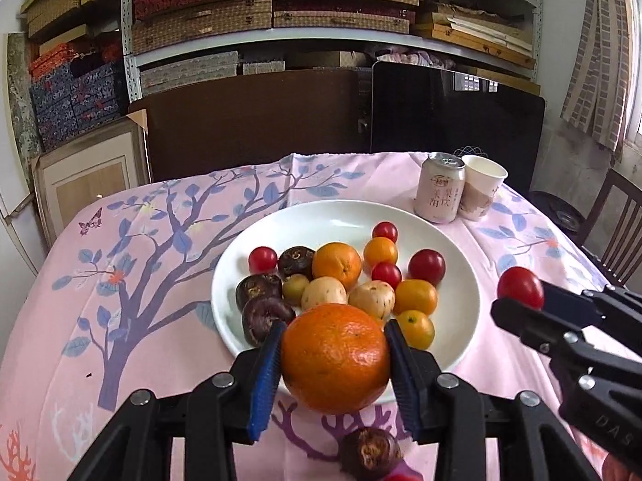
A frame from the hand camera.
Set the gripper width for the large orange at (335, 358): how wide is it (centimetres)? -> 4.0 centimetres
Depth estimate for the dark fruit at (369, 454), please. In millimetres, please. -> 150 millimetres
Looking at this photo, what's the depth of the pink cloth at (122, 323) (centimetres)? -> 23.4 centimetres
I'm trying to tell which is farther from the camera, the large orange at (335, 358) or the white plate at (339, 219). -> the white plate
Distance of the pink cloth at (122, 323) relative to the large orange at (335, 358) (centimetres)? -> 27.0 centimetres
